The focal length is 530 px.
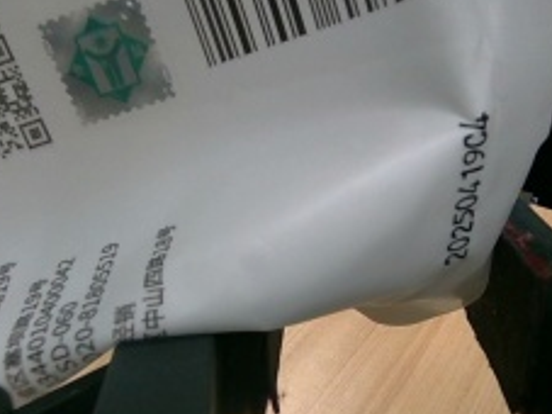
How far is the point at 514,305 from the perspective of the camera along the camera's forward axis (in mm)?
75

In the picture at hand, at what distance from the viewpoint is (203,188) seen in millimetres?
70

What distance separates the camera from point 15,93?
0.248 feet

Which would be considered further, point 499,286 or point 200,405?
point 499,286

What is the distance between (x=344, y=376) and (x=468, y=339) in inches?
2.61

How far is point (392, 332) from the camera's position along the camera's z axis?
262 mm

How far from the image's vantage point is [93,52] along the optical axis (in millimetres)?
72

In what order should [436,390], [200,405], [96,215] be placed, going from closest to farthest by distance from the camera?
[200,405], [96,215], [436,390]

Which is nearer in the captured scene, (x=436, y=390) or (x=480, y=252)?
(x=480, y=252)

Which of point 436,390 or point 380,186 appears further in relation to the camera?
point 436,390

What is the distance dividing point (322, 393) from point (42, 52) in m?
0.198

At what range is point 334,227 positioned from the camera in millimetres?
60

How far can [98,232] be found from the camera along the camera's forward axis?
74 millimetres

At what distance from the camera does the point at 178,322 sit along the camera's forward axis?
6.4 centimetres

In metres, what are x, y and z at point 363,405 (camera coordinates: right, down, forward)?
(0.038, 0.086, 0.228)

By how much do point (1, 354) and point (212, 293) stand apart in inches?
1.17

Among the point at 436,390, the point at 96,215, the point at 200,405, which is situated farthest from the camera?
the point at 436,390

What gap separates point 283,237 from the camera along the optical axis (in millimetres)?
62

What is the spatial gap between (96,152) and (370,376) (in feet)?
0.650

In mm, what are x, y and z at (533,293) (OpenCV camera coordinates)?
(35, 12, 68)

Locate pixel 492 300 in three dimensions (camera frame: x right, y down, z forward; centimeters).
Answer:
(3.5, 1.5, 8.2)
